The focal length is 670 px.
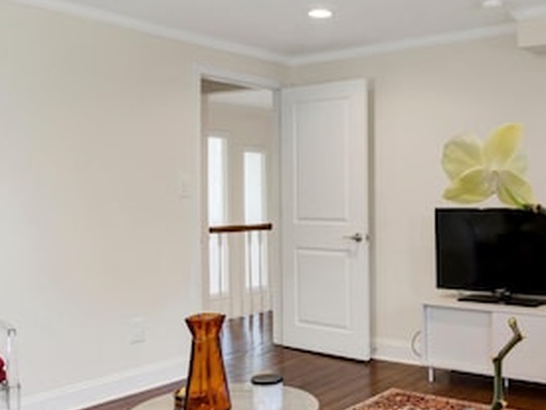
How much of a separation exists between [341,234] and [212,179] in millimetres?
3413

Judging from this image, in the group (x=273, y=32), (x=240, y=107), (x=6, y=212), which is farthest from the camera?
(x=240, y=107)

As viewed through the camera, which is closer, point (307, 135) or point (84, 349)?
point (84, 349)

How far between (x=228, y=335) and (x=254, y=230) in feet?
3.96

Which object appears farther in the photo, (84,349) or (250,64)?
(250,64)

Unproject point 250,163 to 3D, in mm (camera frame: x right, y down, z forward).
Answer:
(-249, -525, 8645)

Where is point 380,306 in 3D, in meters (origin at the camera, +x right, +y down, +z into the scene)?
(0.81, 0.76, 4.98)

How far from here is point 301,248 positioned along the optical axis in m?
5.32

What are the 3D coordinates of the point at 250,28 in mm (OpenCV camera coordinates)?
(-133, -1173, 4567)

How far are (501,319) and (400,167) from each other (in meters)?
1.40

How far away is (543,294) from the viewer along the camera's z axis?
386cm

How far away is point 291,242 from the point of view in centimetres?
539

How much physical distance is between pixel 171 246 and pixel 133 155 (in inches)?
25.5

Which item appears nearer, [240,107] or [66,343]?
[66,343]

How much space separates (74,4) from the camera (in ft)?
13.4

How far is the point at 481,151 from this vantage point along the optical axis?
0.79 m

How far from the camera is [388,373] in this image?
4557 millimetres

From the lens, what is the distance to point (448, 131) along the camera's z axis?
14.9 ft

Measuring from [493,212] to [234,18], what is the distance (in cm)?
204

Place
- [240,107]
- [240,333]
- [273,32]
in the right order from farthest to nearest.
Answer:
[240,107], [240,333], [273,32]

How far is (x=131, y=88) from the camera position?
440cm

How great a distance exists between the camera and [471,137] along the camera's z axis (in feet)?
2.61

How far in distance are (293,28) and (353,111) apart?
0.76 m
